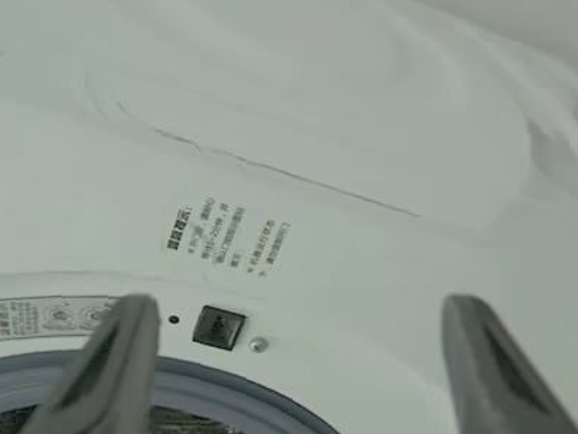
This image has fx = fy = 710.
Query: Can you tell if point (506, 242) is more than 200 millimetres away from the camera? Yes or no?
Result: yes
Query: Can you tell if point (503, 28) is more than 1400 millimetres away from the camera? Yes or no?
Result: no
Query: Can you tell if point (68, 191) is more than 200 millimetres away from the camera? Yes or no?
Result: yes
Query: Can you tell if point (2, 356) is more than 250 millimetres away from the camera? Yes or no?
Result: yes
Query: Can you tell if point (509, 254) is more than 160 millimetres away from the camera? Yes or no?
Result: yes
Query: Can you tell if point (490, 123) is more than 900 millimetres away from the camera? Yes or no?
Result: no
